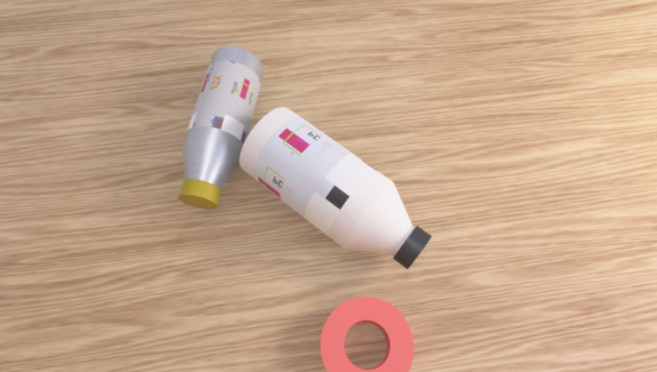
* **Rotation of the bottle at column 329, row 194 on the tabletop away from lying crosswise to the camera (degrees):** 39
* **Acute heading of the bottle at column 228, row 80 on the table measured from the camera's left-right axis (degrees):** 82
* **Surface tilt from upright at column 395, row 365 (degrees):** 90
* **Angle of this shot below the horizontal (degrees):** 67
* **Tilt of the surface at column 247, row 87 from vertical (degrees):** 37
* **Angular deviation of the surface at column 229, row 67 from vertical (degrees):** 83
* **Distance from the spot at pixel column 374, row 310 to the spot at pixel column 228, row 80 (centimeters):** 21.4
